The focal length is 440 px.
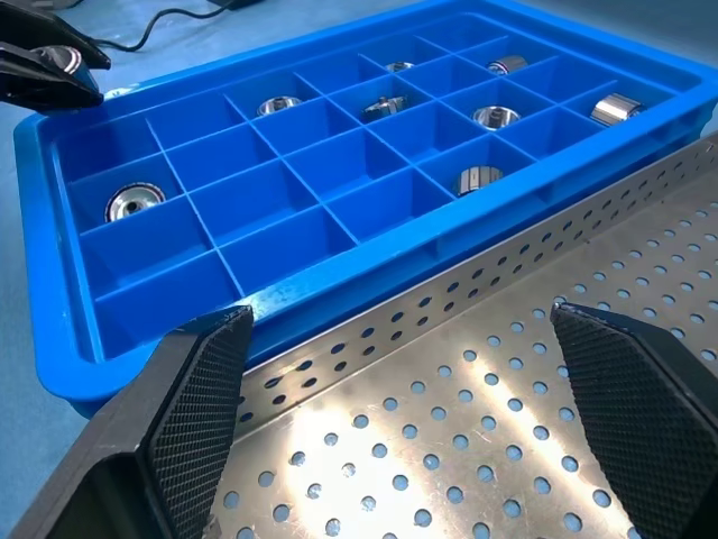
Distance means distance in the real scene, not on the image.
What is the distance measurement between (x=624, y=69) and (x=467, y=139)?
0.406 feet

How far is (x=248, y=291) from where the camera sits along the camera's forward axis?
0.759ft

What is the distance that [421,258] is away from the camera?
0.655 feet

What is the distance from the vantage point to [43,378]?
14.8 centimetres

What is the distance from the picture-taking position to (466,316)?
0.755ft

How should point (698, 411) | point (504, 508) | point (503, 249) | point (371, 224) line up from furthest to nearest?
point (371, 224) → point (503, 249) → point (504, 508) → point (698, 411)

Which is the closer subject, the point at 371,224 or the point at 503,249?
the point at 503,249

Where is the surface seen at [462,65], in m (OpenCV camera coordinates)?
(0.088, -0.156, 0.345)

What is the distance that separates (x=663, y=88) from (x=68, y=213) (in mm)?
366

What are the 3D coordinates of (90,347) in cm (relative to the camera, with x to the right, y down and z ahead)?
(-9.9, 3.1, 16.8)

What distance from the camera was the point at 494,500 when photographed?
0.172 m

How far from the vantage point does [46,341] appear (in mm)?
159

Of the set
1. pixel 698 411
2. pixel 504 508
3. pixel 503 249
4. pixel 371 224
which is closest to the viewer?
pixel 698 411

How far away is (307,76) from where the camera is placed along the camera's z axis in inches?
13.85

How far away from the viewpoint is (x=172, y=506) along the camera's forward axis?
6.2 centimetres

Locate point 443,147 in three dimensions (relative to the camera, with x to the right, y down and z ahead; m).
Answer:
(0.066, -0.083, 0.310)

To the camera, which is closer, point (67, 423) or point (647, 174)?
point (67, 423)

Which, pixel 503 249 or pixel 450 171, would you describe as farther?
pixel 450 171

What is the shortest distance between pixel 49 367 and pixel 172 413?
118 millimetres

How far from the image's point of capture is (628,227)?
0.869 ft

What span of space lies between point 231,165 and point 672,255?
27.6 cm

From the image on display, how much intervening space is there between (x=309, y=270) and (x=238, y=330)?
86 mm

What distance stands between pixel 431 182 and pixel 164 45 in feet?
1.427
